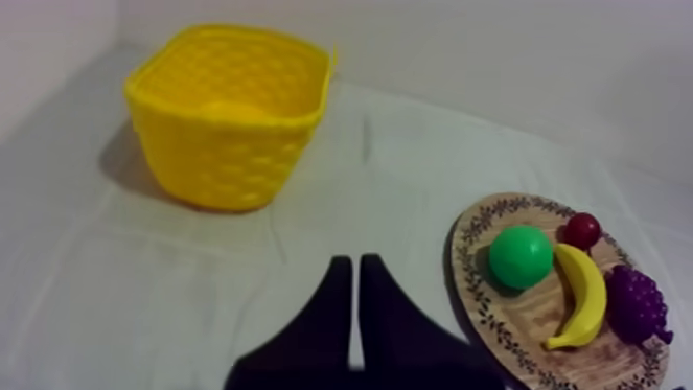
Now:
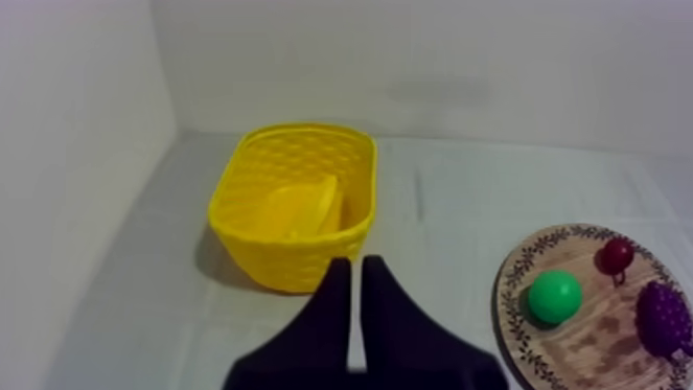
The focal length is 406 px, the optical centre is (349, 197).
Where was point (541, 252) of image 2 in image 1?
[500, 215]
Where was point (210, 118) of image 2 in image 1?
[152, 31]
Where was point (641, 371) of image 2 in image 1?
[612, 357]
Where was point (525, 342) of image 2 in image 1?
[484, 305]
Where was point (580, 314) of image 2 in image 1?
[544, 285]
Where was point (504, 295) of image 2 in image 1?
[460, 249]
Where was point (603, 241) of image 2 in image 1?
[565, 218]
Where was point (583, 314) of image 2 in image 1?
[547, 286]
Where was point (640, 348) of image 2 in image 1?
[609, 332]
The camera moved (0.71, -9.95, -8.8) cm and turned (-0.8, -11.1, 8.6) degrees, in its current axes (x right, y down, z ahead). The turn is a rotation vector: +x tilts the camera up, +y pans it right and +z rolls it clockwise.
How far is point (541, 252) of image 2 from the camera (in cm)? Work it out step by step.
In image 1: (500, 215)
Lens distortion: too large to triangulate
Estimated depth ≈ 53.4 cm
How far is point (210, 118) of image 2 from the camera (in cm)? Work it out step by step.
In image 1: (152, 31)
Lens distortion: too large to triangulate
Estimated depth ≈ 75.1 cm
